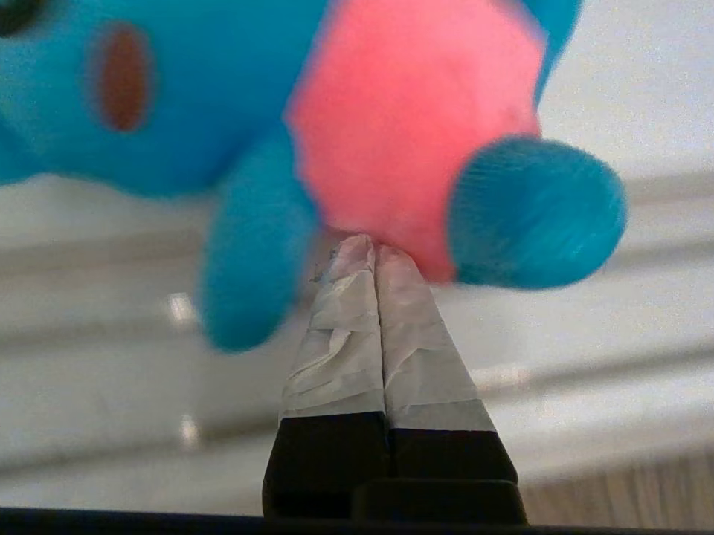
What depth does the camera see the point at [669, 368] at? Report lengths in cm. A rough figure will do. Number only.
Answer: 18
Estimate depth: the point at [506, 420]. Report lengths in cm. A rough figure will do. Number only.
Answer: 16
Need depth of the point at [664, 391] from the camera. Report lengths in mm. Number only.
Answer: 176
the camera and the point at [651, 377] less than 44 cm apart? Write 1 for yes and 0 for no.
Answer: 1
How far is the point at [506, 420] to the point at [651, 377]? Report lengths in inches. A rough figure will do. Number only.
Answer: 2
